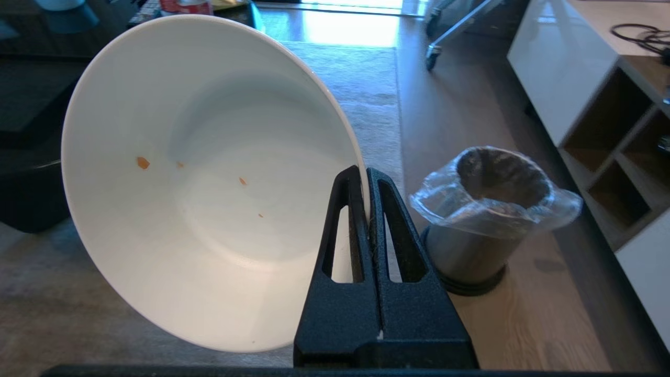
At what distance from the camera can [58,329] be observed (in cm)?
76.3

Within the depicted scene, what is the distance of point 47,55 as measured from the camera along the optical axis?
2.283 ft

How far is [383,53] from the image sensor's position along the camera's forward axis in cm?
164.2

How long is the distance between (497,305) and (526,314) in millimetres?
75

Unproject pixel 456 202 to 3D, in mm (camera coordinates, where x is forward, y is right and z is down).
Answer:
(660, 237, 22)

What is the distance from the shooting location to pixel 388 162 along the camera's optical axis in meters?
1.150

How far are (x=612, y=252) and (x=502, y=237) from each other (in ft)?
1.536

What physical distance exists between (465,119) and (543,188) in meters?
0.683

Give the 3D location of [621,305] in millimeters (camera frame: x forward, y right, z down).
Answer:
(877, 754, 300)

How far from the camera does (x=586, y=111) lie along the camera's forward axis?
0.976 m

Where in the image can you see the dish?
[209,184]

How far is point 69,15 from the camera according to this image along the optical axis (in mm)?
871

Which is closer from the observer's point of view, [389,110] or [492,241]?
[492,241]

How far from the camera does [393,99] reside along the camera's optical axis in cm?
139.6

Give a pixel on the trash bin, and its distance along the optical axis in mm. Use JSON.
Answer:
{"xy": [487, 219], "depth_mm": 641}

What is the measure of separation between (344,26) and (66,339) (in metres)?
1.756

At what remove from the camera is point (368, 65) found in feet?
5.150

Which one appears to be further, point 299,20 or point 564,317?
point 299,20
